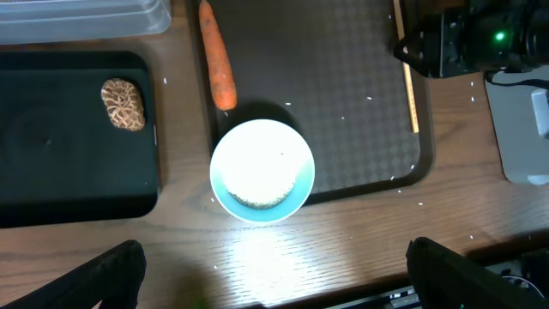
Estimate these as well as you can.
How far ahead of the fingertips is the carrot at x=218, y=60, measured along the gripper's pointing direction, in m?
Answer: approx. 0.275 meters
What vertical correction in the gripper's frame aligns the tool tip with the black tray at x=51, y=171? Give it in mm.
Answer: down 92 millimeters
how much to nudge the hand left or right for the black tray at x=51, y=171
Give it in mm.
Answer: left 272 millimeters
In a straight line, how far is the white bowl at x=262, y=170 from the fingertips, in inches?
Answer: approx. 10.3 inches
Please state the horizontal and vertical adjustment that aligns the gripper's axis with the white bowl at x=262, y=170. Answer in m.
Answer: left 0.018 meters, down 0.102 meters
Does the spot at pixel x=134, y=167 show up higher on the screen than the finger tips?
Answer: yes
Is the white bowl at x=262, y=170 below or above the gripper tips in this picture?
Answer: above
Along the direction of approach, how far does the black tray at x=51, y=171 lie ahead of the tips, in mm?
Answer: approx. 218 millimeters
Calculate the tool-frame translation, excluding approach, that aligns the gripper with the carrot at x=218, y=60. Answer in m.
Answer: left 0.069 meters, up 0.027 meters
